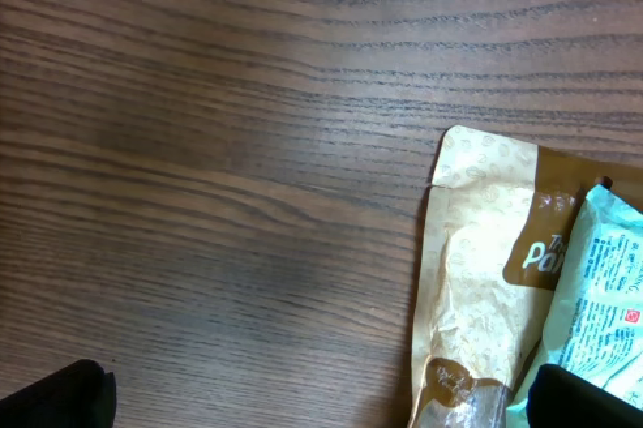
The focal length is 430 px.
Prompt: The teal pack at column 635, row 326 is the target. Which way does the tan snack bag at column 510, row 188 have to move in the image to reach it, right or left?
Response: Right

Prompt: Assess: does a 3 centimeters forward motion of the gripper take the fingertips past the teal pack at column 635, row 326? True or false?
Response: False

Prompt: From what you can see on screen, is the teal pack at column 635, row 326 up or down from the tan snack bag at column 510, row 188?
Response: Down

